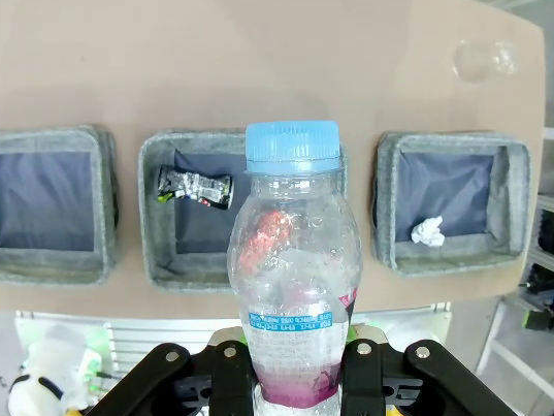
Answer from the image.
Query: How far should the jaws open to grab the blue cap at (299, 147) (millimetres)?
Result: 15 mm.
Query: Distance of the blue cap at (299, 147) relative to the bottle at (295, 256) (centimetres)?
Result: 3.0 cm.
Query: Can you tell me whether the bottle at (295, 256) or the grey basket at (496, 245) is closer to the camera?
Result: The bottle.
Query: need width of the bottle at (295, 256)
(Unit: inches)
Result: 1.5 in.
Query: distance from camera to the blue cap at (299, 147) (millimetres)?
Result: 103 mm.
